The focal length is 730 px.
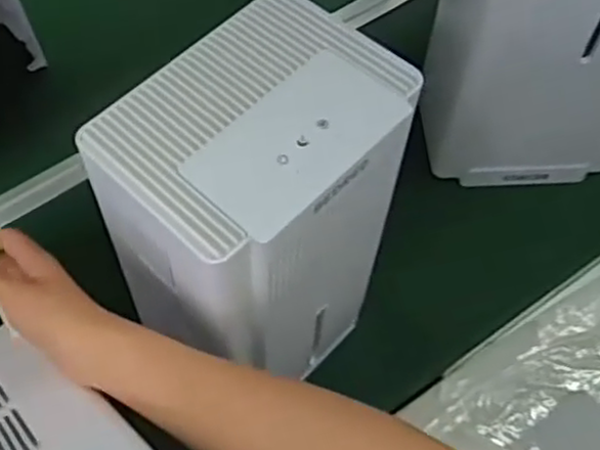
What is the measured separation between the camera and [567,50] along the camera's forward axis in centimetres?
66.5

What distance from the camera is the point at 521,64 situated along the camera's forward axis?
684mm

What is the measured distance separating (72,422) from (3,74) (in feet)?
1.928

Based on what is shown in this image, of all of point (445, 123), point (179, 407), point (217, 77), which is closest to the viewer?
point (179, 407)

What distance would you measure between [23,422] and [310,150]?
0.257 m

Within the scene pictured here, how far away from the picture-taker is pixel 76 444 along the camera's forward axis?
43.6 cm

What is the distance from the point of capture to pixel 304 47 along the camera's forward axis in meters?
0.488

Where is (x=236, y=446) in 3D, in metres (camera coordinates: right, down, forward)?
(-0.036, 0.120, 0.408)

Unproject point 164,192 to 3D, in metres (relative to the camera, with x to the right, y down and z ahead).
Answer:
(-0.081, -0.019, 0.428)

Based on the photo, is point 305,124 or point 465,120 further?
point 465,120

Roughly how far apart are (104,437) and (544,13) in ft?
1.579

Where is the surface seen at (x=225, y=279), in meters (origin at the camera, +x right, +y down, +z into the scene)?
(-0.046, 0.033, 0.451)

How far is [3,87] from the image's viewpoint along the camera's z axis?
0.891 m

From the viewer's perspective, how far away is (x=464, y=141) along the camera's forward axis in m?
0.798

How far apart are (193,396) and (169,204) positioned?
111 mm

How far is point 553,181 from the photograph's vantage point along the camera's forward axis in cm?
84.2

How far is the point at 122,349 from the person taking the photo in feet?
1.461

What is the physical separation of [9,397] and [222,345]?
0.153m

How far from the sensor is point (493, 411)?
706 millimetres

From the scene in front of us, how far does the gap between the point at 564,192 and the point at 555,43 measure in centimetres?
30.0

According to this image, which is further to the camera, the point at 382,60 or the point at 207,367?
the point at 382,60

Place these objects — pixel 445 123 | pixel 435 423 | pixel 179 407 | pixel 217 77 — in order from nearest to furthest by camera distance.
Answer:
pixel 179 407 < pixel 217 77 < pixel 435 423 < pixel 445 123

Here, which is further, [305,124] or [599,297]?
[599,297]
